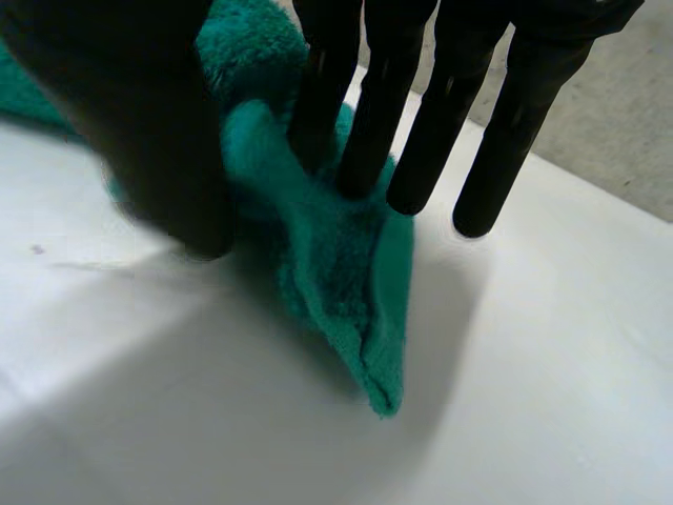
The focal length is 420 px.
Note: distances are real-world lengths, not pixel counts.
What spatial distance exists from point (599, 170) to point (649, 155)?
1.90 inches

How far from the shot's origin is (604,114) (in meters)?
0.46

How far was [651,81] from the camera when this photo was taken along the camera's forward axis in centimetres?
43.2

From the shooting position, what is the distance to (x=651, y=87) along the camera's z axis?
435 mm

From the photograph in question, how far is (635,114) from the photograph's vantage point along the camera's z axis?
17.70 inches

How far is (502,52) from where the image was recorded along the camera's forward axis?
0.48m

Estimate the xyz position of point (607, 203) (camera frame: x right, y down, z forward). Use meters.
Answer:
(0.298, -0.049, 0.446)

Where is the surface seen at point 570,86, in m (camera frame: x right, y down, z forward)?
(0.272, -0.185, 0.469)

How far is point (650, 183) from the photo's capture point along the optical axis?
1.533ft

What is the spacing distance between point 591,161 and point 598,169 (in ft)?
0.04

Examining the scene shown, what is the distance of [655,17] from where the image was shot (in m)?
0.41

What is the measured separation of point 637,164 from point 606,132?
5.1cm

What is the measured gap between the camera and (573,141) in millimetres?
488

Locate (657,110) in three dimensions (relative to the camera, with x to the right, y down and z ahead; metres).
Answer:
(0.348, -0.148, 0.440)

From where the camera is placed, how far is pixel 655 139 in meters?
0.45
